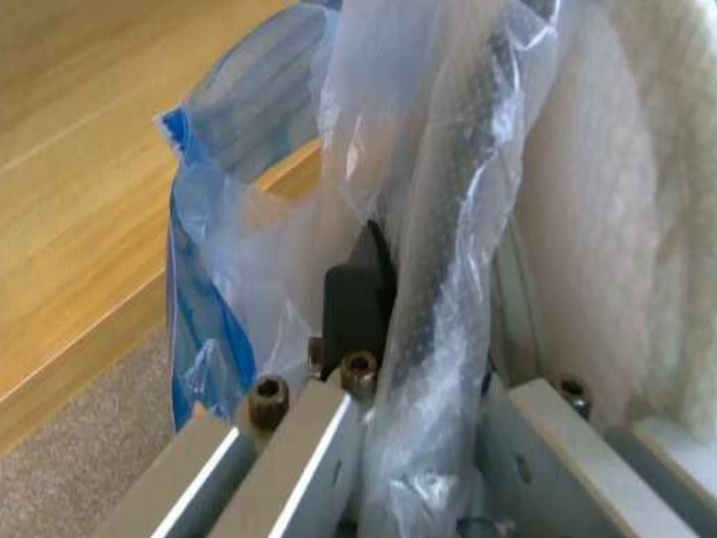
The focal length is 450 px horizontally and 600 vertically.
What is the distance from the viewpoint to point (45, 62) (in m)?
0.37

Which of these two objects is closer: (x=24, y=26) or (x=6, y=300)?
(x=6, y=300)

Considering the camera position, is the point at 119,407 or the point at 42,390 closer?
the point at 42,390

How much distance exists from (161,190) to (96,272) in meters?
0.07

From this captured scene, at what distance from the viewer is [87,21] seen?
387 mm

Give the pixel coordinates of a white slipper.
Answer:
(668, 201)

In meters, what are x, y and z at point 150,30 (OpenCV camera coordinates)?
(-0.188, -0.162, 0.398)

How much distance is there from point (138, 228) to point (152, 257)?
0.073 feet

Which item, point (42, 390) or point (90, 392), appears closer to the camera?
point (42, 390)

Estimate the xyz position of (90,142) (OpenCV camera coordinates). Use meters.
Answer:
(-0.219, -0.078, 0.359)

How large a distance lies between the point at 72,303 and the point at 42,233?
0.165ft

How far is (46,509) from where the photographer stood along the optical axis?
359 mm

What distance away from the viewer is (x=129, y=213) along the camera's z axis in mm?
350

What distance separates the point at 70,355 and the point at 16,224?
0.282 feet

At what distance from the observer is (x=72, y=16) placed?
1.265ft

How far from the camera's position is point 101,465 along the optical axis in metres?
0.38

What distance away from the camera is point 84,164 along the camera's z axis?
353 mm

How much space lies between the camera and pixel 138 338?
39.6cm
